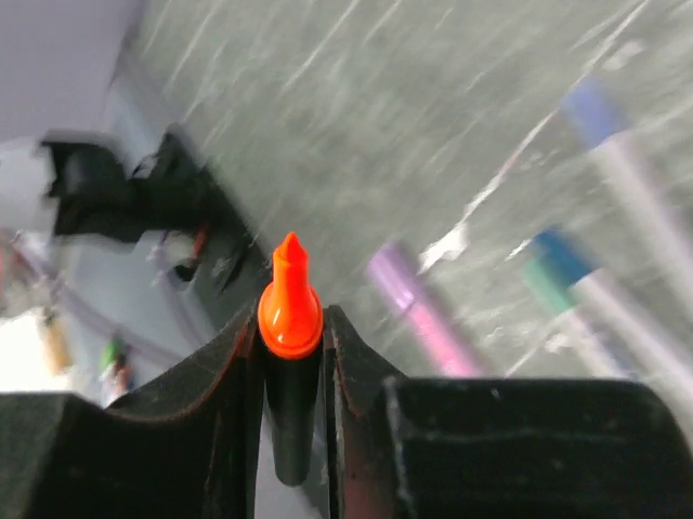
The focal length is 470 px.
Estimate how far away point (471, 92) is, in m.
0.267
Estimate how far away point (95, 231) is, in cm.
39.8
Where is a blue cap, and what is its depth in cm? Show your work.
Pixel: (595, 114)
Edge pixels: (576, 86), (608, 136)
Size in pixels = √((608 − 576)² + (136 − 86)²) = 59 px
Real size ≈ 2.9 cm
Distance = focal length × real size ÷ size in pixels = 470 × 2.9 ÷ 59 = 23.1 cm
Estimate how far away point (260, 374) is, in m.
0.118
